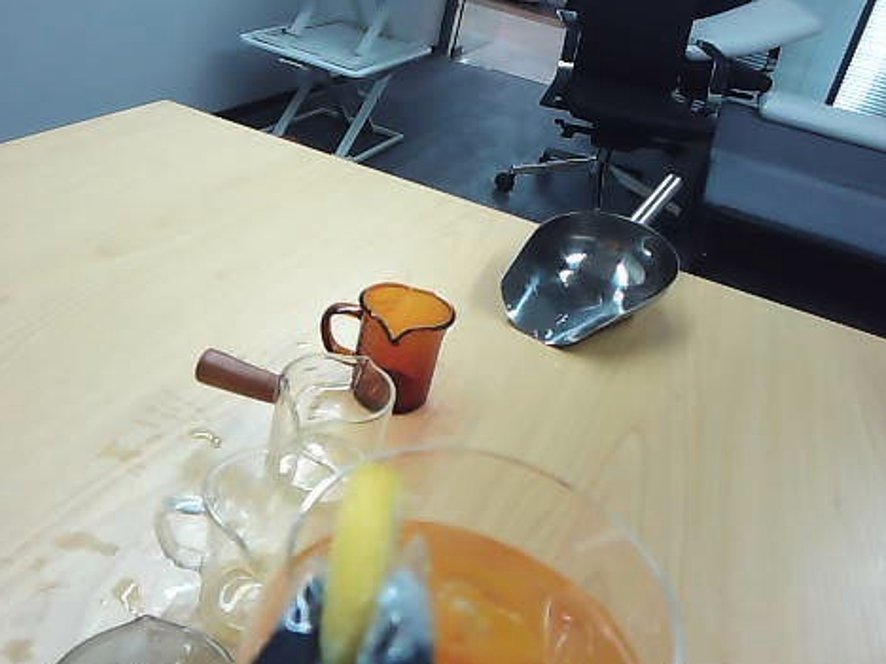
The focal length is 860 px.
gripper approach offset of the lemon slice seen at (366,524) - 1.1 cm
